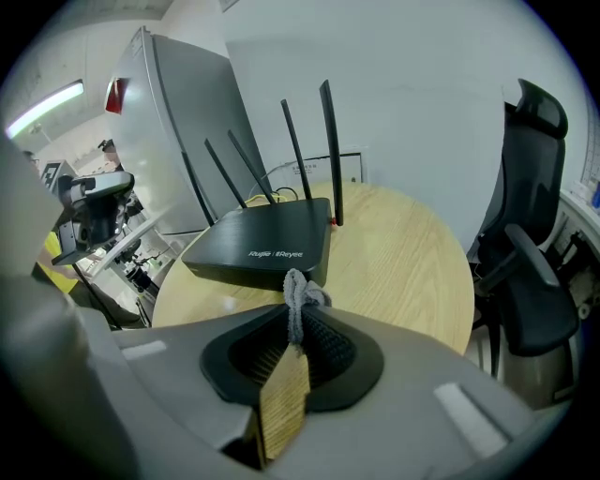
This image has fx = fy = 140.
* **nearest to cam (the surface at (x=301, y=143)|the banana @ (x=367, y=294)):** not found
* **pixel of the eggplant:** not in frame
* **depth reading for the surface at (x=326, y=190):** 398 mm
* **farther-by the surface at (x=425, y=179) vs the surface at (x=335, y=348):** 272 mm
